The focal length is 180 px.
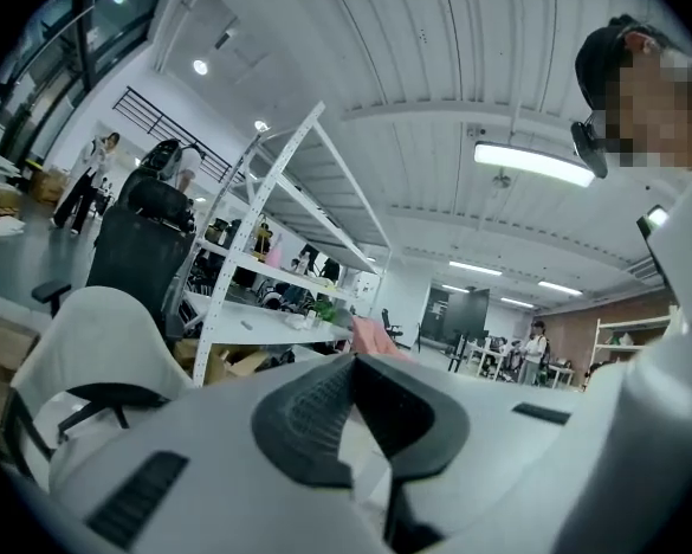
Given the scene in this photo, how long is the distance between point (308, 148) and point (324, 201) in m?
0.714

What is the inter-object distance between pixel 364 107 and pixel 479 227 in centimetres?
232.4

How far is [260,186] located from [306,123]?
44.1 cm

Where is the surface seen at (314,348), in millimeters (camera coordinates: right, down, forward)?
(-415, 930, 2209)

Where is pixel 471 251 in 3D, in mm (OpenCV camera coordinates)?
(2908, -567, 3548)

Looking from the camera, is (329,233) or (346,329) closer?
(329,233)

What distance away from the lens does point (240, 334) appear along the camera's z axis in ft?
2.604

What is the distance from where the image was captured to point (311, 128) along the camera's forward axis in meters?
0.785

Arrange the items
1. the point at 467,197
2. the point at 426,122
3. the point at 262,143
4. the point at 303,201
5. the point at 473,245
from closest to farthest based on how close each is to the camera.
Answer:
the point at 303,201 < the point at 262,143 < the point at 426,122 < the point at 467,197 < the point at 473,245

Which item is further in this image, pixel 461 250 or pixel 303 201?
pixel 461 250

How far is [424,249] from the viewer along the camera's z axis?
178.22 inches

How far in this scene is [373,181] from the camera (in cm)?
253.8

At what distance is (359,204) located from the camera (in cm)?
153.6

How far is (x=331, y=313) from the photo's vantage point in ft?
5.350

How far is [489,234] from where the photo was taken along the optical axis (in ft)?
8.767

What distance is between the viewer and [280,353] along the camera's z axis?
4.158ft

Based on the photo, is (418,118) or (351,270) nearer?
(418,118)

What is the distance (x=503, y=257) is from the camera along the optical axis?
3.143 meters

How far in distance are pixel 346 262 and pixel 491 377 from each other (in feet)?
16.050

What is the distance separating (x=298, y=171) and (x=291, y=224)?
45.6cm

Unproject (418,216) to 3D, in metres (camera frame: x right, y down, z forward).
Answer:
(1.281, -1.080, 2.893)

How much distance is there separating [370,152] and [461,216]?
6.014ft

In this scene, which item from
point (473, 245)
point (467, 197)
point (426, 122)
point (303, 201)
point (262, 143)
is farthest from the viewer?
point (473, 245)
